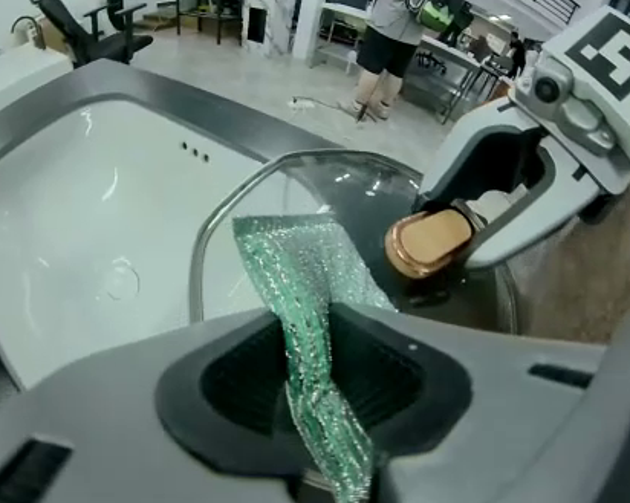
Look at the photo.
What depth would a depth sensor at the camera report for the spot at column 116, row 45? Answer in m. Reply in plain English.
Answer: Depth: 0.86 metres.
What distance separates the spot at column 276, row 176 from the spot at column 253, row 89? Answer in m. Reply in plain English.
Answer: Approximately 2.16 metres.
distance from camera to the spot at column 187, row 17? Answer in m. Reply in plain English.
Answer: 2.17 metres or so.
